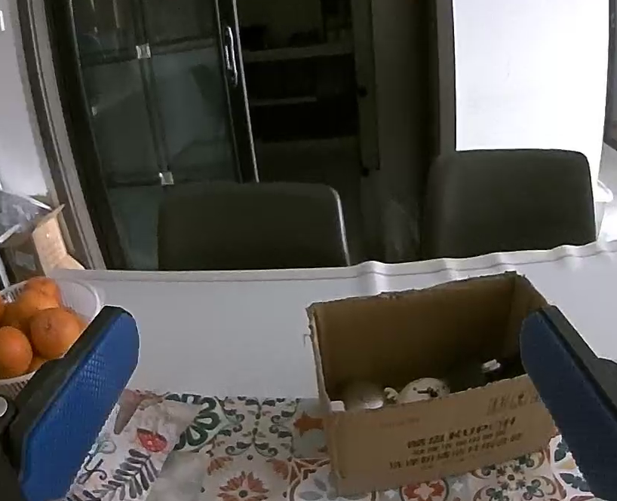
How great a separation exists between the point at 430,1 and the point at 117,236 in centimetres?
158.6

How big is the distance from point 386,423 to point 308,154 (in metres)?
3.077

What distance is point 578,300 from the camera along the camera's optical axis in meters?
0.632

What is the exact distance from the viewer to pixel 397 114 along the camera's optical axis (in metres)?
1.688

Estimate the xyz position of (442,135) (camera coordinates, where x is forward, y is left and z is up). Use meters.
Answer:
(1.490, -0.454, 0.381)

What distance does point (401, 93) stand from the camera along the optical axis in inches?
64.81

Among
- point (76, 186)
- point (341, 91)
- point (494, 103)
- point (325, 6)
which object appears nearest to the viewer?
point (494, 103)

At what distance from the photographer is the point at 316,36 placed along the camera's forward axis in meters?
3.005

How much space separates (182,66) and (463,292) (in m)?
1.434

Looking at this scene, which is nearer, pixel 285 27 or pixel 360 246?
pixel 360 246

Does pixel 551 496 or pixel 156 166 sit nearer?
pixel 551 496

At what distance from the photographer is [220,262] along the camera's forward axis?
87.2 cm

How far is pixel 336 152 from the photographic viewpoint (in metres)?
3.292

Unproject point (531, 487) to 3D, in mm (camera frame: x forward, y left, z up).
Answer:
(397, -223, -255)

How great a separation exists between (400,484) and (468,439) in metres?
0.091

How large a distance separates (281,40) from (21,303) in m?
2.931

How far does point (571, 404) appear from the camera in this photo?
0.283ft

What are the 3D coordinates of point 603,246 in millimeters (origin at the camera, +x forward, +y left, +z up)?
(737, -542, -12)

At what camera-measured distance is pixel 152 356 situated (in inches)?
25.35

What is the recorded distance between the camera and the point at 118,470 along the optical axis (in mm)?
412

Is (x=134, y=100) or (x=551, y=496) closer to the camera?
(x=551, y=496)

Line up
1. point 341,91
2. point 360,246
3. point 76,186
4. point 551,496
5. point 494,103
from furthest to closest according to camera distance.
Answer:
point 341,91
point 360,246
point 76,186
point 494,103
point 551,496

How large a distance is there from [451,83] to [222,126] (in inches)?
33.06
